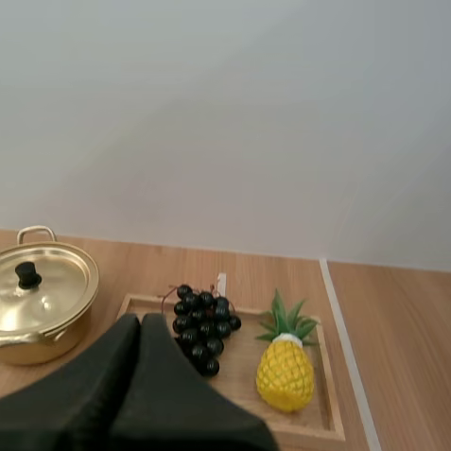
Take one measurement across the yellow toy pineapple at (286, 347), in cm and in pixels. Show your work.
Real size ≈ 11.3 cm
Edge pixels: (283, 410), (288, 312)
Size in the image = √((288 - 283)² + (410 - 312)²) = 98 px
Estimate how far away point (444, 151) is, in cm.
47.8
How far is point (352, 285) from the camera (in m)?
0.557
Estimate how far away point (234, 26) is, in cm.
42.8
